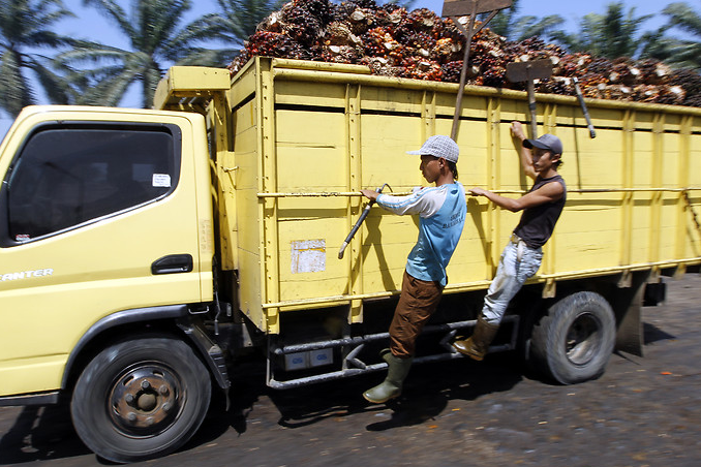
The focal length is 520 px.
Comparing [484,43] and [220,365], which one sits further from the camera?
[484,43]

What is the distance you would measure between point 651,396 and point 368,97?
3544 millimetres

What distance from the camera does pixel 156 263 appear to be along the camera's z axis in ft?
11.4

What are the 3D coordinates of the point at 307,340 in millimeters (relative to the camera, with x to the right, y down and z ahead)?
(-324, 800, 3859)

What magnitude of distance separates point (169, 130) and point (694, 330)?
21.8ft

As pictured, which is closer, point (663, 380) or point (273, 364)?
point (273, 364)

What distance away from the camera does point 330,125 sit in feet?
12.1

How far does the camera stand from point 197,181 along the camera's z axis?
3.59m

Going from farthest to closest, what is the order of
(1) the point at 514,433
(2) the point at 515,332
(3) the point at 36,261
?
(2) the point at 515,332, (1) the point at 514,433, (3) the point at 36,261

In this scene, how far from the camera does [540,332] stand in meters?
4.77

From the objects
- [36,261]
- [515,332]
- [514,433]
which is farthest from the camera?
[515,332]

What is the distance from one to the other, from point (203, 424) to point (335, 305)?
4.91 feet

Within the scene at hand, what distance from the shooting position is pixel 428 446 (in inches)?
147

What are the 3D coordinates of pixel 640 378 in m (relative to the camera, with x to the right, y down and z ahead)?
(2.74, 1.37, 5.04)

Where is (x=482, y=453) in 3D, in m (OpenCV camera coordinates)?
(0.91, 1.53, 3.65)

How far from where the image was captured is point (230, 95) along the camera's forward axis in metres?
4.13

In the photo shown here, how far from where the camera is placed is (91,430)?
333 centimetres

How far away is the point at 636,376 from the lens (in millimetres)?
5094

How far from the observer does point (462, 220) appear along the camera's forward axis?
12.7 ft

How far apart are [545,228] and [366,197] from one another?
156cm

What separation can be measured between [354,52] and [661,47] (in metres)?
20.3

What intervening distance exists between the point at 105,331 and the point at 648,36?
72.5ft

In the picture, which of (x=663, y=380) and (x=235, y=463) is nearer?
(x=235, y=463)
